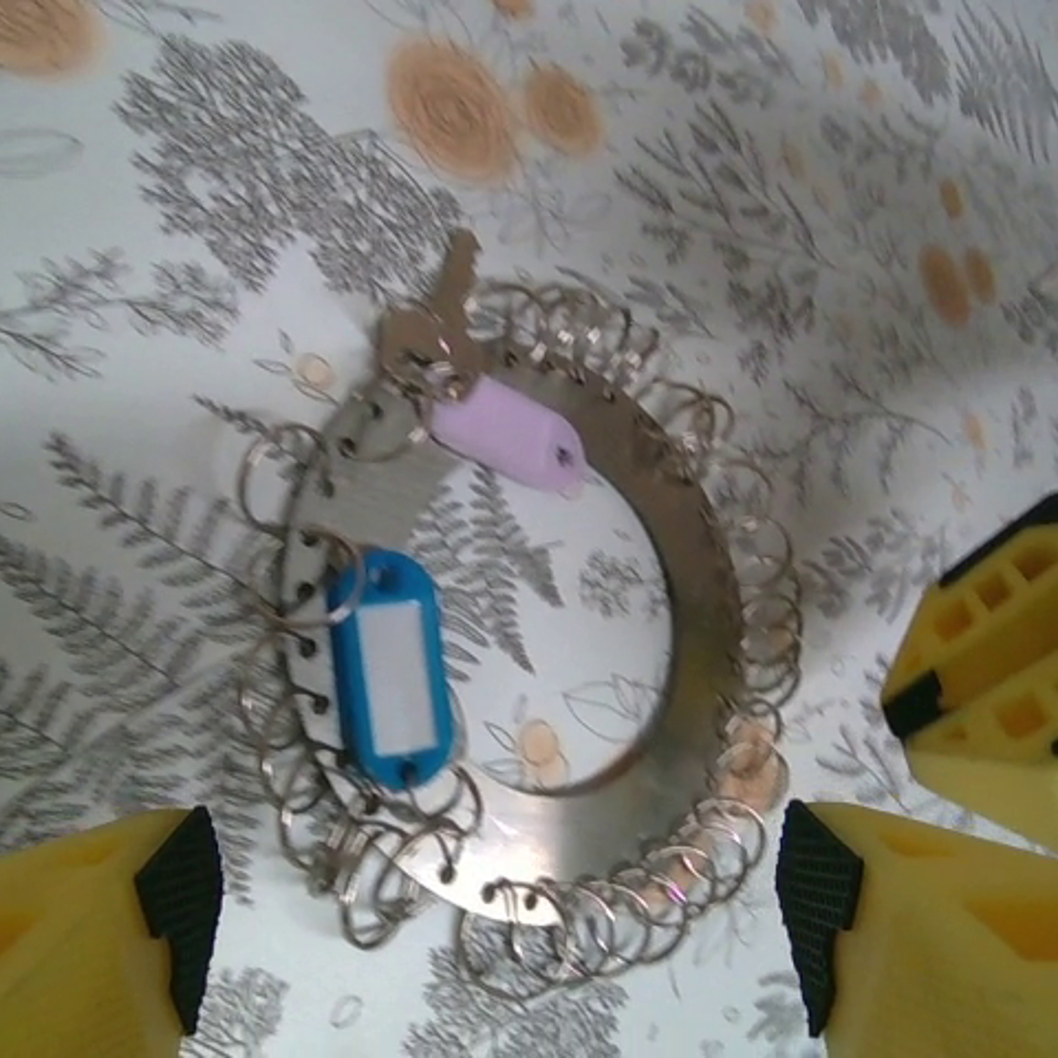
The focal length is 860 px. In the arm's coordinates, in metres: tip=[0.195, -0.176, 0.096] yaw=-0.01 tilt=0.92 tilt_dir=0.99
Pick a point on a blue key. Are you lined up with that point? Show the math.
Blue key: pixel (384, 693)
Where the gripper would land if lowered straight down: (236, 821)
Offset right in the image: about 0.027 m
Offset up in the image: about 0.024 m
Image right, in the arm's axes = (cos(yaw), sin(yaw)) = (cos(-0.01), sin(-0.01)) = (1.000, -0.010)
Image up, in the arm's axes = (-sin(yaw), cos(yaw)) = (0.010, 1.000)
Move = offset right * image right + offset up * image up = 0.027 * (1.000, -0.010) + 0.024 * (0.010, 1.000) = (0.027, 0.024) m
New position = tip + move = (0.195, -0.176) + (0.027, 0.024) = (0.222, -0.152) m
Length of the move = sqrt(0.027^2 + 0.024^2) = 0.036 m
Lined up (within 0.02 m)? 0.036 >= 0.02, so no
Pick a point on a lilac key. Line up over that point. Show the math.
Lilac key: pixel (512, 435)
Where the gripper would land if lowered straight down: (236, 821)
Offset right in the image: about 0.063 m
Offset up in the image: about 0.090 m
Image right, in the arm's axes = (cos(yaw), sin(yaw)) = (cos(-0.01), sin(-0.01)) = (1.000, -0.010)
Image up, in the arm's axes = (-sin(yaw), cos(yaw)) = (0.010, 1.000)
Move = offset right * image right + offset up * image up = 0.063 * (1.000, -0.010) + 0.090 * (0.010, 1.000) = (0.064, 0.089) m
New position = tip + move = (0.195, -0.176) + (0.064, 0.089) = (0.259, -0.087) m
Length of the move = sqrt(0.064^2 + 0.089^2) = 0.110 m
Lined up to begin with (within 0.02 m)? 0.110 >= 0.02, so no
